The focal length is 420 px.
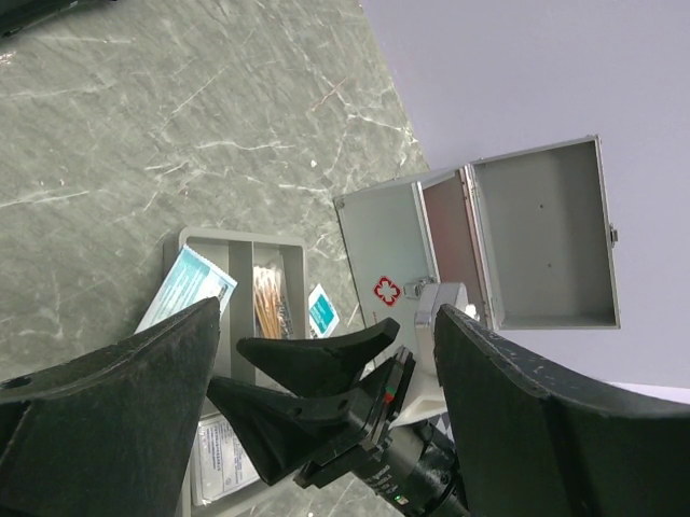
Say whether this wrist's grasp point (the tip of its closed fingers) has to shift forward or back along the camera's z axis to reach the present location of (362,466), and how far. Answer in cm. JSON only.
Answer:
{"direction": "forward", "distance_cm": 10.1}

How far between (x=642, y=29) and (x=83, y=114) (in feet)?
2.012

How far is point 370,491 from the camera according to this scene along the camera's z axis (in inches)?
21.61

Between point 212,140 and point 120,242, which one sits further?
point 212,140

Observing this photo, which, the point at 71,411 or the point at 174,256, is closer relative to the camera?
the point at 71,411

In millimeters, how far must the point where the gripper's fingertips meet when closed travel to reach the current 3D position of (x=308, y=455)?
133

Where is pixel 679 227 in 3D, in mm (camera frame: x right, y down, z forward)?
(524, -52, 651)

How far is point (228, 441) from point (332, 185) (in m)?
0.316

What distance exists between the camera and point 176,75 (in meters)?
0.366

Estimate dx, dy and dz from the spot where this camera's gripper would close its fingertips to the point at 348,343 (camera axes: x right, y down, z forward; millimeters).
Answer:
(9, 38, 136)

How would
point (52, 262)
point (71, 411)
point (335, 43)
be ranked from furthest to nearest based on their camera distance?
point (335, 43) → point (52, 262) → point (71, 411)

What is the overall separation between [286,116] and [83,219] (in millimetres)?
251

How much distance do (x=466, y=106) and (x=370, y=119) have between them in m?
0.165

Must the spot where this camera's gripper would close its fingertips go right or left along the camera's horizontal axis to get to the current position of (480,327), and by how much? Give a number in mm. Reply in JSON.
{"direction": "right", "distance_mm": 44}

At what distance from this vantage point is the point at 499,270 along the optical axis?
638mm

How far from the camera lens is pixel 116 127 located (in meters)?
0.321

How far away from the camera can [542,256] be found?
0.593 meters

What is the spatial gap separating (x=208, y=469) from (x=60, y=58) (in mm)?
326

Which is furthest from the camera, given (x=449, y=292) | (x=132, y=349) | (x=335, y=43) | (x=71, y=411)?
(x=335, y=43)

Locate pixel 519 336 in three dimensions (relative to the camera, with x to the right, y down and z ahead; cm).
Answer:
(40.9, 17.6, 98.0)

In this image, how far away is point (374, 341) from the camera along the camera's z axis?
276 mm

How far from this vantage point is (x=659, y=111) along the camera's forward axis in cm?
55.7

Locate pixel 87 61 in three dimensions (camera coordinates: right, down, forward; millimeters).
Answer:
(-189, -147, 308)

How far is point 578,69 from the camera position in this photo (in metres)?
0.563

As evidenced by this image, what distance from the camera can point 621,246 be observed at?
713 millimetres

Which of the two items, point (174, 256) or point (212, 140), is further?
point (212, 140)

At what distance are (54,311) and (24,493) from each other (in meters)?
0.261
